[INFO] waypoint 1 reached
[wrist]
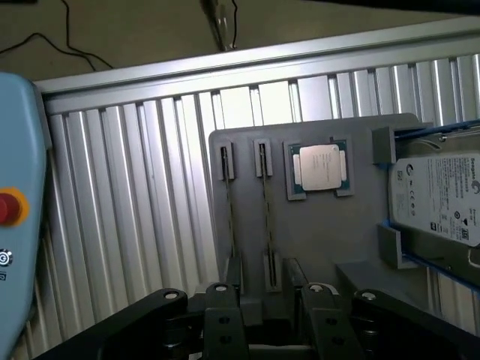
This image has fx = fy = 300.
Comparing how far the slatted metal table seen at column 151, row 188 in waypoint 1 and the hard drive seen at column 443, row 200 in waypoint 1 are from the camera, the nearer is the hard drive.
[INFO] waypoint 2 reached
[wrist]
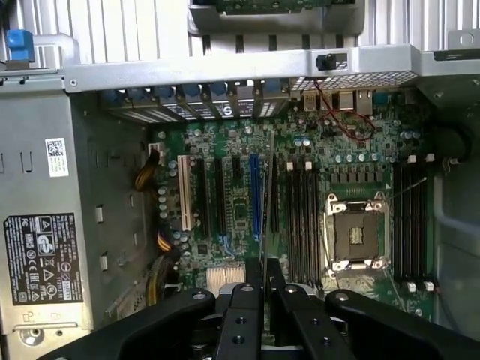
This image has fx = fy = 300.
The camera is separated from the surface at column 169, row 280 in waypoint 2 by 13.8 inches.
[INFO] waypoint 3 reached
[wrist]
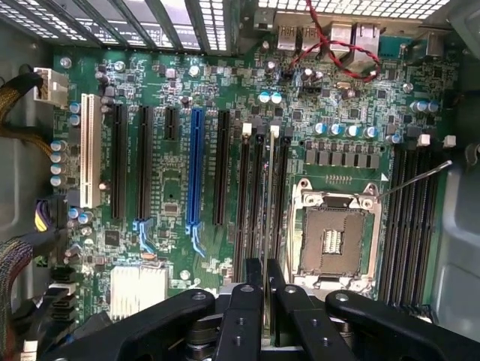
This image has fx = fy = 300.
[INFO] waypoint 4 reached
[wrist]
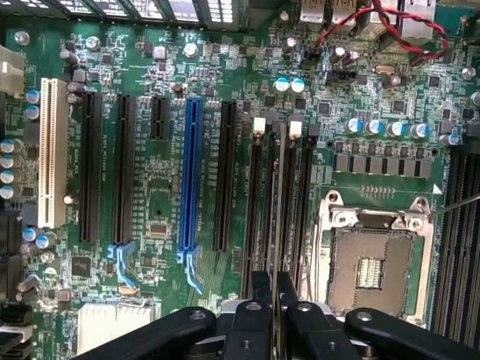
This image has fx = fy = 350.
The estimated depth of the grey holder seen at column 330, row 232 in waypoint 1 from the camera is 11.7 inches.
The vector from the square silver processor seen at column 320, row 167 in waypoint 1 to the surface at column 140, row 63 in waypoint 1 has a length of 43.0 inches.
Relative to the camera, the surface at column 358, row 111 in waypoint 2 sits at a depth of 12.1 inches.
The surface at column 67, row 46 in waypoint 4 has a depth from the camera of 8.2 inches.
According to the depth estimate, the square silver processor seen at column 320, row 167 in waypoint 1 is 11.0 inches from the camera.
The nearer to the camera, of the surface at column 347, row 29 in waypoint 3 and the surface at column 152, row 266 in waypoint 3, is the surface at column 347, row 29 in waypoint 3.
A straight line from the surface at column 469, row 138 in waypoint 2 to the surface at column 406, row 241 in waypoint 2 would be 5.2 inches long.
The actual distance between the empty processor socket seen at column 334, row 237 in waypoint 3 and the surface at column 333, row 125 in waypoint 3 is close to 3.6 inches.
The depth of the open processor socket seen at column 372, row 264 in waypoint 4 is 8.5 inches.
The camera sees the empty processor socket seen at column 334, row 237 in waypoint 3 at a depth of 9.6 inches.
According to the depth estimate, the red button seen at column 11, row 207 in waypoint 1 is 10.5 inches from the camera.
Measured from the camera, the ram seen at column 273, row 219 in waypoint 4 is 8.3 inches away.
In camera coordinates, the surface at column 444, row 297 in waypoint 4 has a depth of 8.5 inches.
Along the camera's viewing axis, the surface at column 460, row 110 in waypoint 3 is 9.0 inches out.
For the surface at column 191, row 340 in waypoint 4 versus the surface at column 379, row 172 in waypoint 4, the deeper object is the surface at column 379, row 172 in waypoint 4.
